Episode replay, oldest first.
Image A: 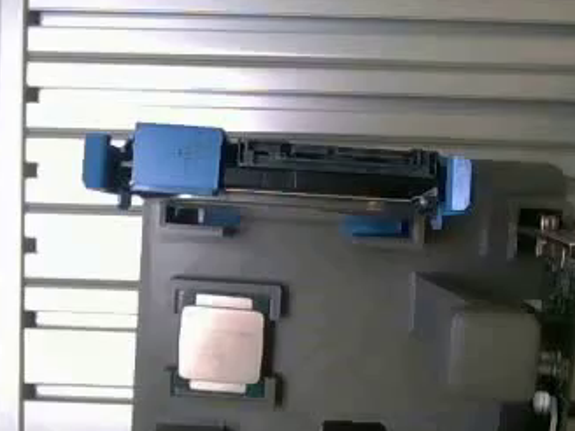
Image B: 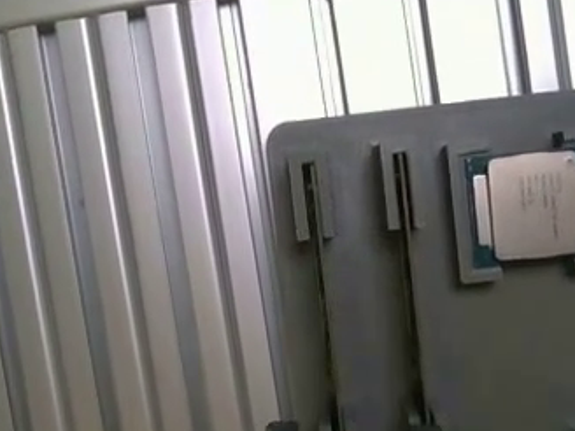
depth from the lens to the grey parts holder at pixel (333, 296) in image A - 357 mm
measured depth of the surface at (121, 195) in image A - 233 mm
